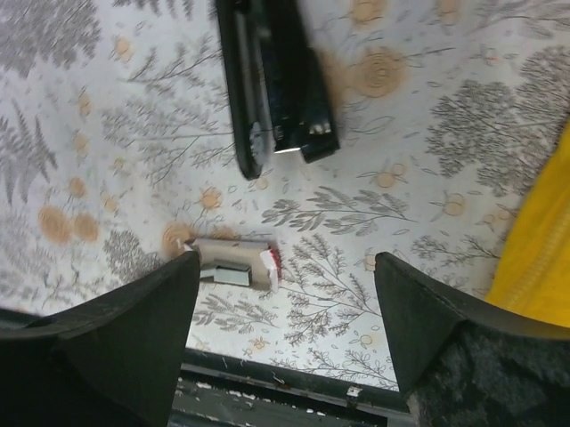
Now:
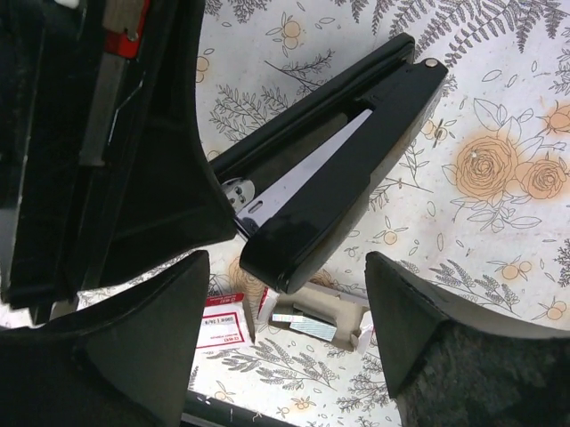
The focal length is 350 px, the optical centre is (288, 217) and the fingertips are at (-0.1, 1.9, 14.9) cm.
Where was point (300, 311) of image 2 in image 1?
[216, 265]
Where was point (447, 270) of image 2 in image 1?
[323, 197]
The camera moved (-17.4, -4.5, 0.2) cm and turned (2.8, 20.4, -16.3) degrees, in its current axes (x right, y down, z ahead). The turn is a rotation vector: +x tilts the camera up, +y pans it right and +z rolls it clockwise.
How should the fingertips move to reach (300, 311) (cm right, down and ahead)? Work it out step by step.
Match in image 1: (216, 265)
Lens distortion: small
Without the rotation = (216, 265) rotated by (-2.8, -20.4, 16.3) degrees = (54, 246)
Parallax in x = 54 − 300 = -246 px
Pixels from centre = 54 − 288 = -234 px
Depth = (focal length × move right − pixels from centre × move ahead) / parallax = (350 × (-17.4) − (-234) × 0.2) / (-246) = (-6090 − (-46.8)) / (-246) = -6043.2 / (-246) = 24.6 cm
Right of the camera = (x − centre x) × depth / focal length = (300 − 288) × 24.6 / 350 = 0.8 cm
Down from the camera = (y − centre y) × depth / focal length = (311 − 217) × 24.6 / 350 = 6.6 cm
From the fingertips = (right, down, depth) − fingertips = (0.8, 6.6, 24.6) − (-0.1, 1.9, 14.9) = (0.9, 4.7, 9.7) cm
Is that point where the fingertips would close? no
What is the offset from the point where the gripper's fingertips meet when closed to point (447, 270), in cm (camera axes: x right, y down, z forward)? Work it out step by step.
Match in image 1: (323, 197)
Lens distortion: small
Without the rotation = (323, 197) rotated by (-2.8, -20.4, 16.3) degrees = (200, 207)
Parallax in x = 200 − 447 = -247 px
Pixels from centre = 200 − 288 = -88 px
Depth = (focal length × move right − pixels from centre × move ahead) / parallax = (350 × (-17.4) − (-88) × 0.2) / (-247) = (-6090 − (-17.6)) / (-247) = -6072.4 / (-247) = 24.6 cm
Right of the camera = (x − centre x) × depth / focal length = (447 − 288) × 24.6 / 350 = 11.2 cm
Down from the camera = (y − centre y) × depth / focal length = (270 − 217) × 24.6 / 350 = 3.7 cm
From the fingertips = (right, down, depth) − fingertips = (11.2, 3.7, 24.6) − (-0.1, 1.9, 14.9) = (11.3, 1.8, 9.7) cm
Is that point where the fingertips would close? no
